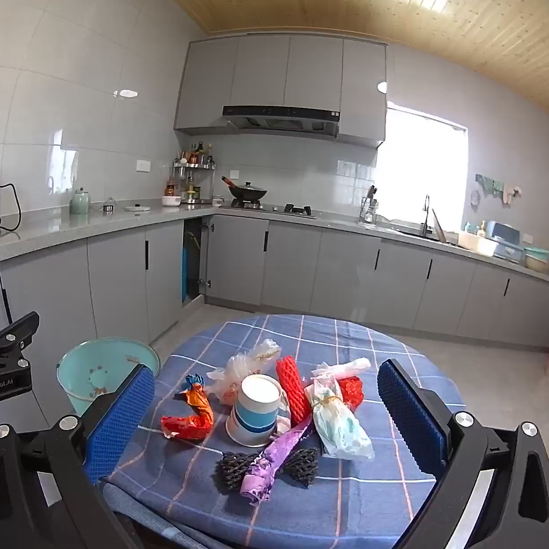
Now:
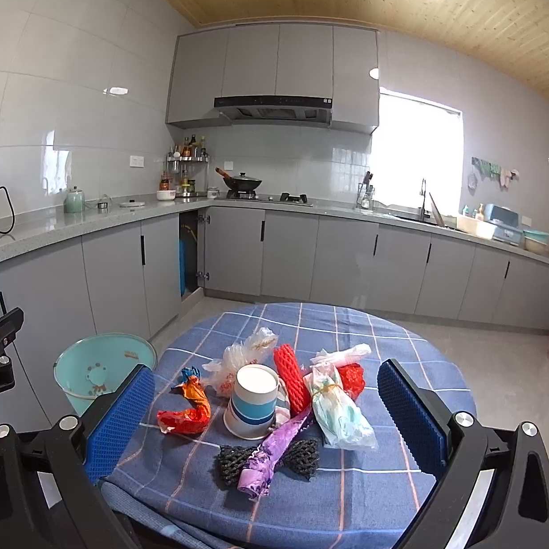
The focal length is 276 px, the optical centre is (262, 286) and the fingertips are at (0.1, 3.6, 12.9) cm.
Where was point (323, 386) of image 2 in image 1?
[324, 398]
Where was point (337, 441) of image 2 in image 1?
[335, 451]
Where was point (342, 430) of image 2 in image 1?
[341, 440]
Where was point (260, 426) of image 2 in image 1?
[262, 434]
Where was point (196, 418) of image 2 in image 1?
[199, 424]
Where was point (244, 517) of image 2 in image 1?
[244, 521]
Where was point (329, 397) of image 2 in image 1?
[330, 408]
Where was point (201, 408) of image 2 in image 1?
[204, 415]
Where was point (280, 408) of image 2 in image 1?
[281, 417]
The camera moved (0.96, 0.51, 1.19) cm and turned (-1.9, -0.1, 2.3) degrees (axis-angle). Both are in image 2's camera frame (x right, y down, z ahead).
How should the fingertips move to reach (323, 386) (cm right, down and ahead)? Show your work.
In image 1: (324, 398)
Lens distortion: small
Without the rotation = (324, 398) rotated by (1.9, 0.1, -2.3) degrees = (328, 385)
Parallax in x = 328 - 323 = 5 px, too small to triangulate
Depth ≈ 35.3 cm
Right of the camera ≈ 8.3 cm
Down from the camera ≈ 13.7 cm
From the fingertips = (right, down, depth) - fingertips = (8.3, 13.7, 35.3) - (0.1, 3.6, 12.9) = (8.2, 10.1, 22.4) cm
If I closed now, would that point be between the fingertips? no
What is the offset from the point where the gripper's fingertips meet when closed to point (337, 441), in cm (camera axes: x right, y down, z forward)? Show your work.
In image 1: (335, 451)
Lens distortion: too large to triangulate
Depth ≈ 28.6 cm
Right of the camera ≈ 9.0 cm
Down from the camera ≈ 18.7 cm
From the fingertips = (right, down, depth) - fingertips = (9.0, 18.7, 28.6) - (0.1, 3.6, 12.9) = (8.9, 15.1, 15.7) cm
If I closed now, would that point be between the fingertips? no
